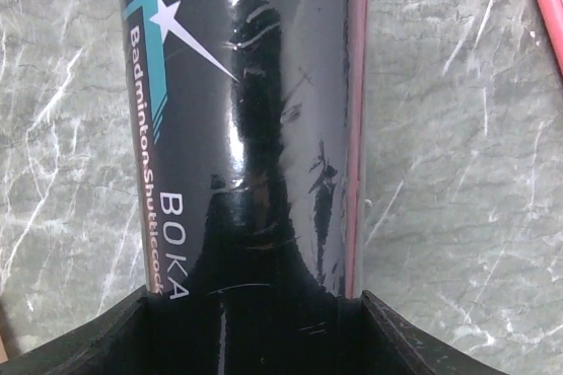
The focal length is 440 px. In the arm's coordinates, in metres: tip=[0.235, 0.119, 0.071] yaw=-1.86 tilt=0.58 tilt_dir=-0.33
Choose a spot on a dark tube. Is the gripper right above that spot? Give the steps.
Dark tube: pixel (244, 64)
Where the gripper would land: (263, 295)
Gap right in the picture ≈ -0.003 m
Gap up in the picture ≈ 0.070 m
Picture right, in the arm's axes = (cos(yaw), sin(yaw)) = (cos(-1.86), sin(-1.86)) = (-0.285, -0.958)
Picture up, in the arm's axes = (-sin(yaw), cos(yaw)) = (0.958, -0.285)
Move = gap right × picture right + gap up × picture up = -0.003 × (-0.285, -0.958) + 0.070 × (0.958, -0.285) = (0.068, -0.017) m
New position = tip + move = (0.235, 0.119) + (0.068, -0.017) = (0.303, 0.102) m
Distance to move = √(0.068² + (-0.017)²) = 0.070 m
Lined up (within 0.02 m)? 0.070 ≥ 0.02, so no
